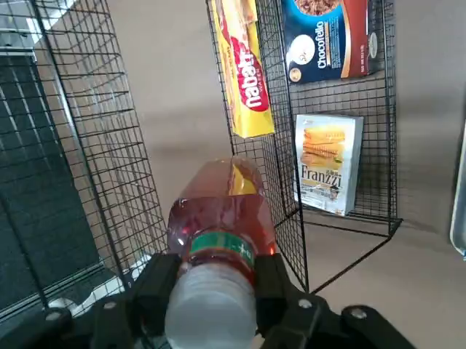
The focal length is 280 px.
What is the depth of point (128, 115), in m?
0.930
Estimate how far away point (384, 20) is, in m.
0.373
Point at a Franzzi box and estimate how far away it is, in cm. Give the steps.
Location: (328, 163)
Edge pixels: (322, 209), (330, 115)
Span in pixels = √((330 - 322)² + (209 - 115)²) = 94 px
Actual span ≈ 15.9 cm
Distance from the camera = focal length · actual span / span in pixels = 280 · 15.9 / 94 = 47.4 cm
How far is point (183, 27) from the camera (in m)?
0.643
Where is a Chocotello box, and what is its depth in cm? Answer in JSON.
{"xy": [328, 37], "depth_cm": 38.0}
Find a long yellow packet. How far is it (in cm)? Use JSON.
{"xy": [244, 65], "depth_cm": 29.6}
